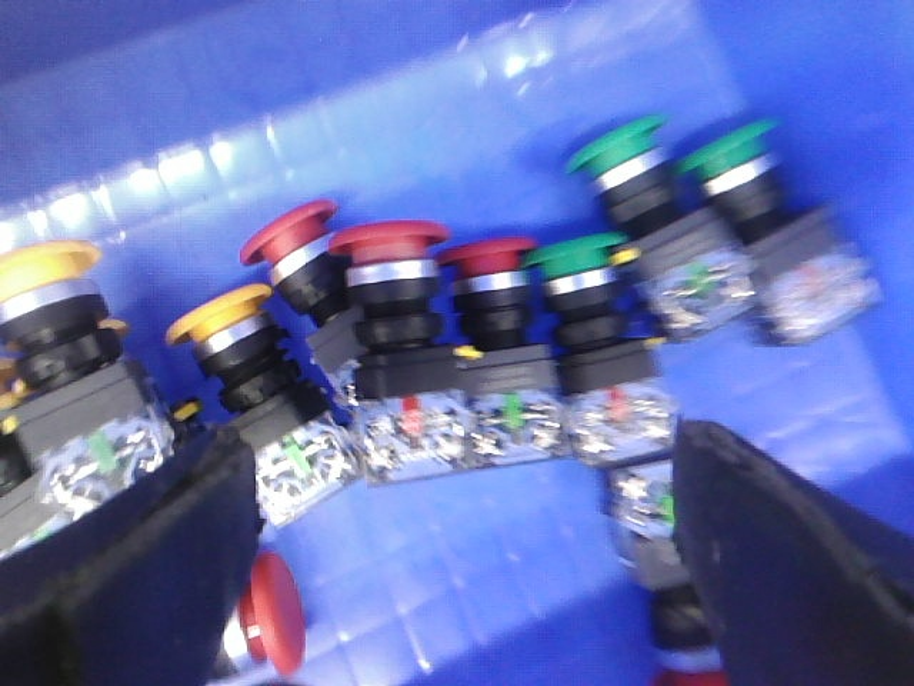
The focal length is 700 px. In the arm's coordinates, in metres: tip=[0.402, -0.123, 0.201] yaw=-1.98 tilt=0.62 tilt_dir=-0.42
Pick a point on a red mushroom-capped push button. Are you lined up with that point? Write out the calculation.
Red mushroom-capped push button: pixel (303, 225)
Spot straight below the gripper: (440, 506)
Offset right in the image ≈ -0.049 m
Offset up in the image ≈ 0.089 m
Image right, in the arm's axes = (cos(yaw), sin(yaw)) = (cos(-1.98), sin(-1.98)) = (-0.398, -0.917)
Image up, in the arm's axes = (-sin(yaw), cos(yaw)) = (0.917, -0.398)
Move = offset right × image right + offset up × image up = -0.049 × (-0.398, -0.917) + 0.089 × (0.917, -0.398) = (0.101, 0.010) m
Target = tip + move = (0.402, -0.123) + (0.101, 0.010) = (0.503, -0.113) m
Length of the move = √(0.101² + 0.010²) = 0.101 m
Lined up (within 0.02 m)? 0.101 ≥ 0.02, so no
